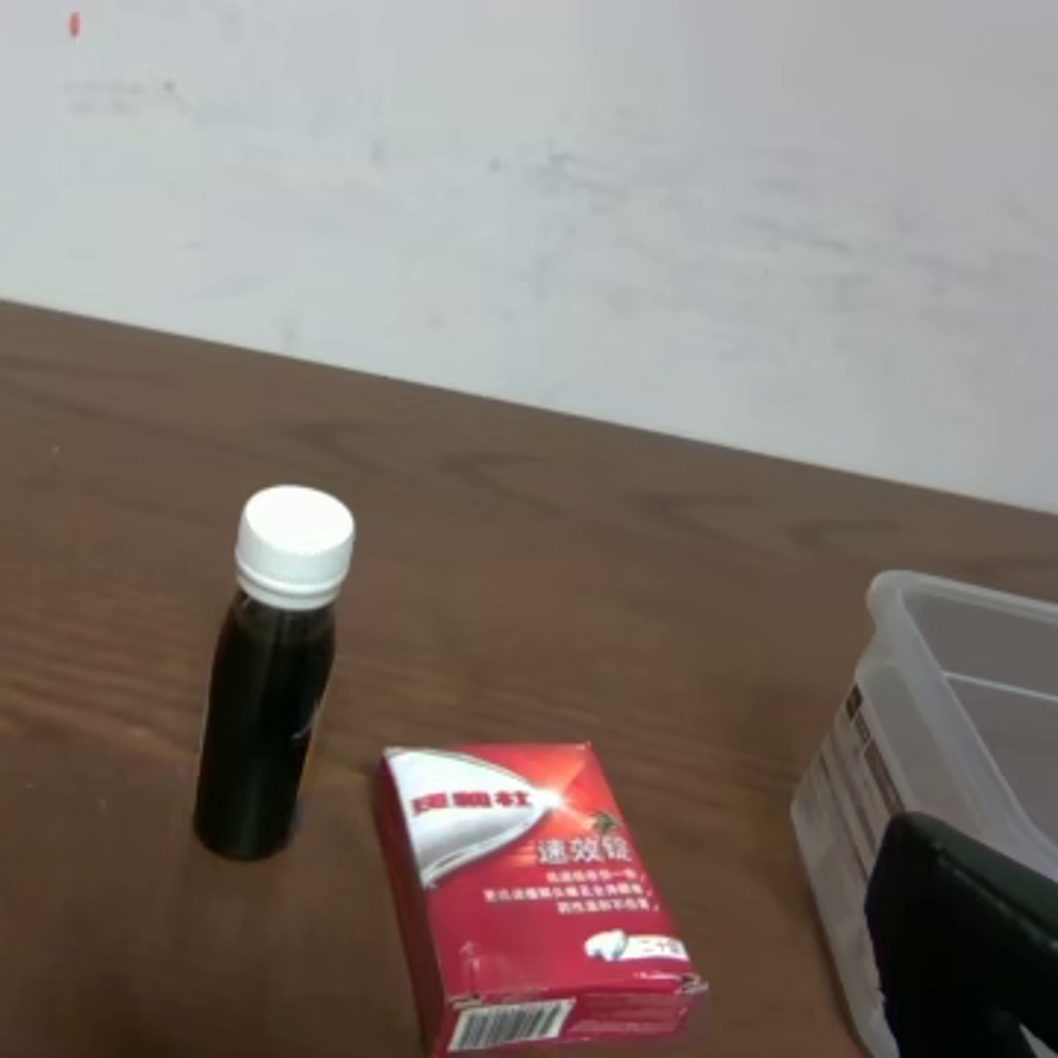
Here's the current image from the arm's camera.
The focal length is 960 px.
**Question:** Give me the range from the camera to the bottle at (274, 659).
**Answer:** 0.250 meters

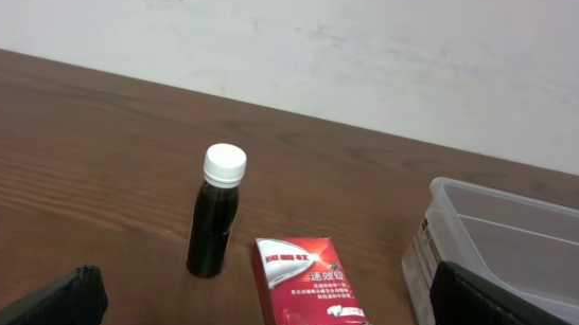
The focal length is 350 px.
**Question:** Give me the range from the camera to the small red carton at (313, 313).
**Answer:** 0.244 meters

